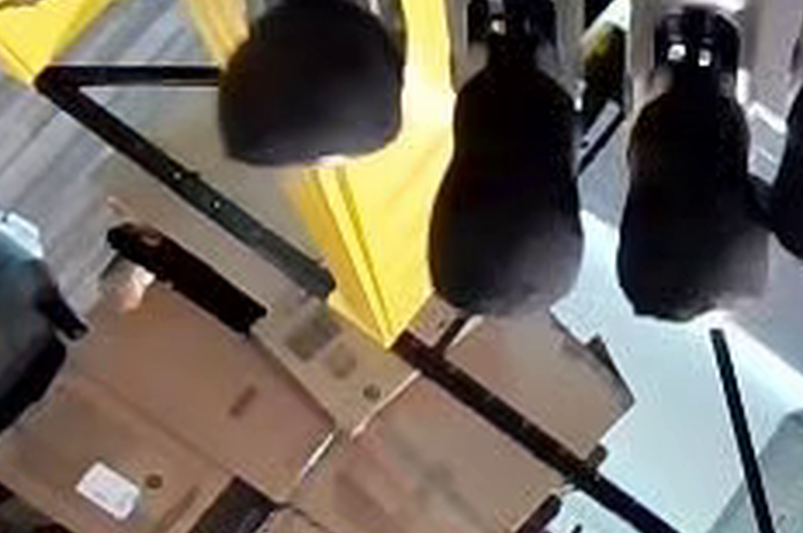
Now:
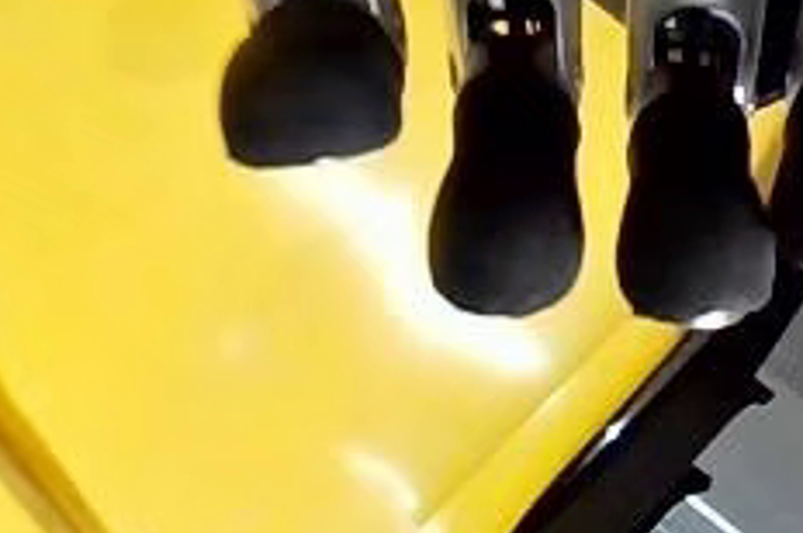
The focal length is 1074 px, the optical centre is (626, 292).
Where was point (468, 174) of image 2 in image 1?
on the gripper
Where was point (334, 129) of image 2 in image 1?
on the gripper
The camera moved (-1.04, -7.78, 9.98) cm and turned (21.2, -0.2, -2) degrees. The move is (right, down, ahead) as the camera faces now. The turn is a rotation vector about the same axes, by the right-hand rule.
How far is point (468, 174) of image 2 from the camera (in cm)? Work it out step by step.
Same point in image 1: it moves with the camera, so can't triangulate
Depth by eye ≈ 10.8 cm
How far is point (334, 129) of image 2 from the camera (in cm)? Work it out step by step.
Same point in image 1: it moves with the camera, so can't triangulate
Depth by eye ≈ 10.6 cm
